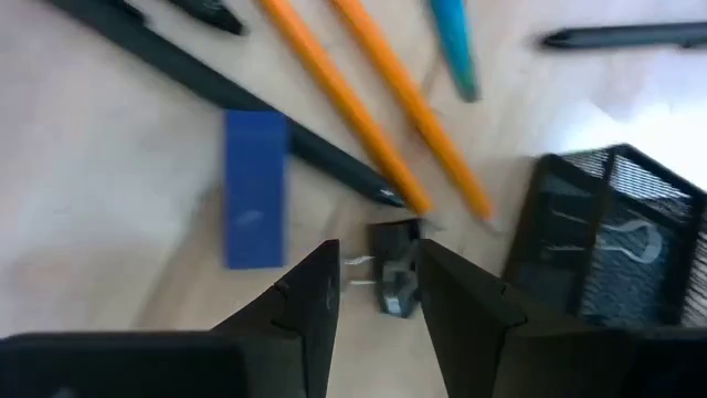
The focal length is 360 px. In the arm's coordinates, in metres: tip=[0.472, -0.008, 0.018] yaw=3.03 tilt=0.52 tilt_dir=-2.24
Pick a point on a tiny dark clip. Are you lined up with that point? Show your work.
Tiny dark clip: at (394, 271)
Where the gripper would land: (360, 253)
Error right in the image ≈ 0.011 m
Error up in the image ≈ -0.006 m
Image right, in the arm's axes = (cos(yaw), sin(yaw)) = (cos(3.03), sin(3.03)) = (-0.994, 0.111)
Image up, in the arm's axes = (-sin(yaw), cos(yaw)) = (-0.111, -0.994)
Move = error right · image right + error up · image up = 0.011 · (-0.994, 0.111) + (-0.006) · (-0.111, -0.994) = (-0.010, 0.007) m
Target = tip + move = (0.472, -0.008) + (-0.010, 0.007) = (0.462, -0.001) m
Distance to move = √((-0.010)² + 0.007²) = 0.012 m
Lined up (within 0.02 m)? 0.012 < 0.02, so yes
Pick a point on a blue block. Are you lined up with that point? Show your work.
Blue block: at (254, 189)
Where the gripper would land: (360, 253)
Error right in the image ≈ -0.039 m
Error up in the image ≈ 0.022 m
Image right, in the arm's axes = (cos(yaw), sin(yaw)) = (cos(3.03), sin(3.03)) = (-0.994, 0.111)
Image up, in the arm's axes = (-sin(yaw), cos(yaw)) = (-0.111, -0.994)
Move = error right · image right + error up · image up = -0.039 · (-0.994, 0.111) + 0.022 · (-0.111, -0.994) = (0.036, -0.026) m
Target = tip + move = (0.472, -0.008) + (0.036, -0.026) = (0.508, -0.034) m
Distance to move = √(0.036² + (-0.026)²) = 0.044 m
Lined up (within 0.02 m)? 0.044 ≥ 0.02, so no
